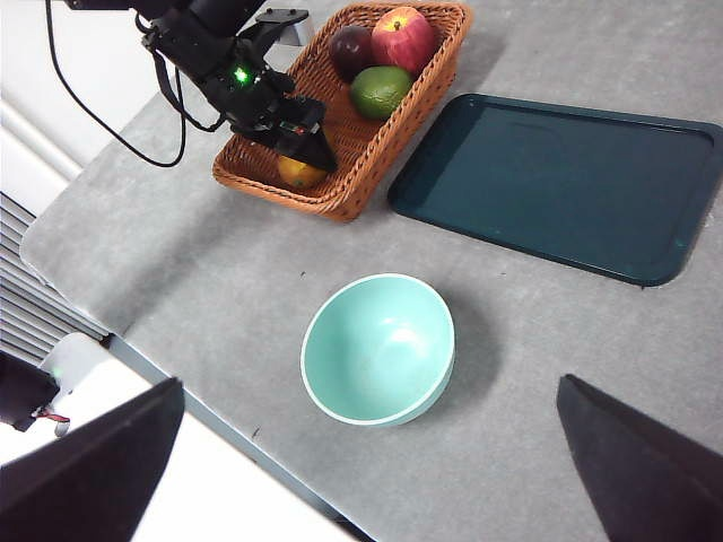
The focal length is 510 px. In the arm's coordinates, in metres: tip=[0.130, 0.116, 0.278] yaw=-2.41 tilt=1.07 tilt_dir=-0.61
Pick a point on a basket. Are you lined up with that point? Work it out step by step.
Basket: pixel (339, 194)
Spot straight below the gripper: below the picture
Error right in the picture: about -0.108 m
Error up in the picture: about 0.284 m
Picture right, in the arm's axes = (cos(yaw), sin(yaw)) = (cos(-2.41), sin(-2.41)) = (-0.744, -0.668)
Picture up, in the arm's axes = (-sin(yaw), cos(yaw)) = (0.668, -0.744)
Move = error right * picture right + error up * picture up = -0.108 * (-0.744, -0.668) + 0.284 * (0.668, -0.744) = (0.270, -0.139) m
New position = tip + move = (0.130, 0.116) + (0.270, -0.139) = (0.400, -0.023) m
Length of the move = sqrt(0.270^2 + (-0.139)^2) = 0.304 m
Lined up (within 0.02 m)? 0.304 >= 0.02, so no
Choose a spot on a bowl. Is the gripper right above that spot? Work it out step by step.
Bowl: pixel (377, 347)
Spot straight below the gripper: below the picture
Error right in the picture: about -0.098 m
Error up in the picture: about 0.159 m
Picture right, in the arm's axes = (cos(yaw), sin(yaw)) = (cos(-2.41), sin(-2.41)) = (-0.744, -0.668)
Picture up, in the arm's axes = (-sin(yaw), cos(yaw)) = (0.668, -0.744)
Move = error right * picture right + error up * picture up = -0.098 * (-0.744, -0.668) + 0.159 * (0.668, -0.744) = (0.179, -0.053) m
New position = tip + move = (0.130, 0.116) + (0.179, -0.053) = (0.309, 0.063) m
Length of the move = sqrt(0.179^2 + (-0.053)^2) = 0.187 m
Lined up (within 0.02 m)? 0.187 >= 0.02, so no
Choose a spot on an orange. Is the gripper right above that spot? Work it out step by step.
Orange: pixel (296, 172)
Spot straight below the gripper: below the picture
Error right in the picture: about -0.168 m
Error up in the picture: about 0.354 m
Picture right, in the arm's axes = (cos(yaw), sin(yaw)) = (cos(-2.41), sin(-2.41)) = (-0.744, -0.668)
Picture up, in the arm's axes = (-sin(yaw), cos(yaw)) = (0.668, -0.744)
Move = error right * picture right + error up * picture up = -0.168 * (-0.744, -0.668) + 0.354 * (0.668, -0.744) = (0.361, -0.151) m
New position = tip + move = (0.130, 0.116) + (0.361, -0.151) = (0.491, -0.035) m
Length of the move = sqrt(0.361^2 + (-0.151)^2) = 0.391 m
Lined up (within 0.02 m)? 0.391 >= 0.02, so no
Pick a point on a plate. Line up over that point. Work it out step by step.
Plate: pixel (559, 181)
Spot straight below the gripper: below the picture
Error right in the picture: about 0.078 m
Error up in the picture: about 0.286 m
Picture right, in the arm's axes = (cos(yaw), sin(yaw)) = (cos(-2.41), sin(-2.41)) = (-0.744, -0.668)
Picture up, in the arm's axes = (-sin(yaw), cos(yaw)) = (0.668, -0.744)
Move = error right * picture right + error up * picture up = 0.078 * (-0.744, -0.668) + 0.286 * (0.668, -0.744) = (0.133, -0.265) m
New position = tip + move = (0.130, 0.116) + (0.133, -0.265) = (0.263, -0.149) m
Length of the move = sqrt(0.133^2 + (-0.265)^2) = 0.297 m
Lined up already (within 0.02 m)? 0.297 >= 0.02, so no
